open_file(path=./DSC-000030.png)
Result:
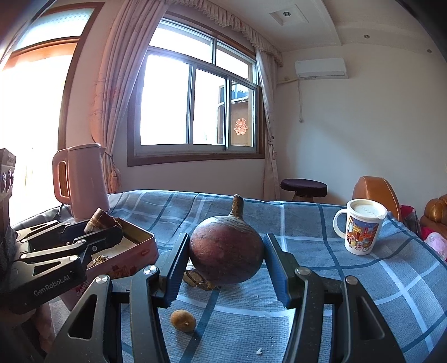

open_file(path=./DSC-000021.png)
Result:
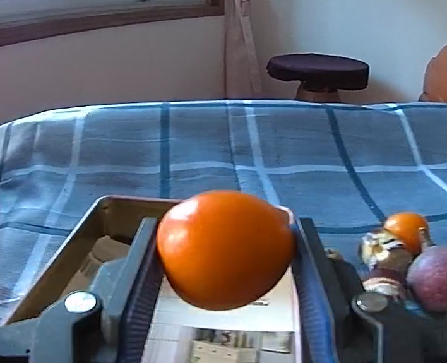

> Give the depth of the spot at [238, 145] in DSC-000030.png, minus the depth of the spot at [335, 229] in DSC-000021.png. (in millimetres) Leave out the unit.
1725
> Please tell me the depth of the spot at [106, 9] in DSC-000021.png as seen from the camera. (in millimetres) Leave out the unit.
1434
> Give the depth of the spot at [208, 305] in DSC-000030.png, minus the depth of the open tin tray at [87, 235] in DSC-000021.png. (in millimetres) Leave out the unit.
-88
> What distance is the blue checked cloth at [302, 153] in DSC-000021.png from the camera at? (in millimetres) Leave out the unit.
430
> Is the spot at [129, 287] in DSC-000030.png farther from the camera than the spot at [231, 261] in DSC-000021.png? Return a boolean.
false
